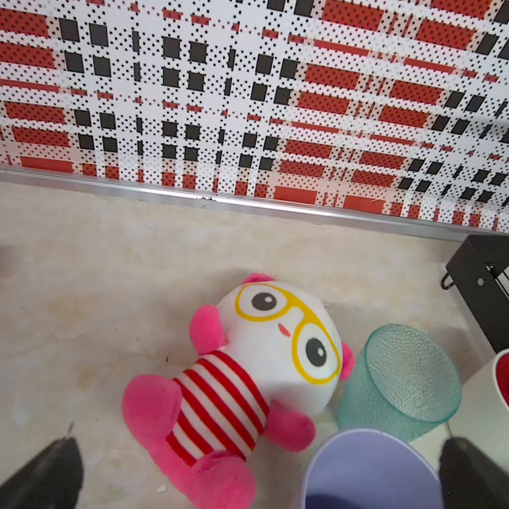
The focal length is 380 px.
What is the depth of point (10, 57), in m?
0.43
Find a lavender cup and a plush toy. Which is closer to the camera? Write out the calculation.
Lavender cup: pixel (358, 494), depth ≈ 26.1 cm
Plush toy: pixel (271, 356), depth ≈ 30.0 cm
Compare the depths: 26.1 < 30.0
Answer: lavender cup
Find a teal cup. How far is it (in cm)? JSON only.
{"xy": [400, 377], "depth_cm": 28.5}
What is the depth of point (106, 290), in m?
0.40
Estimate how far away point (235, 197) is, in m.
0.57
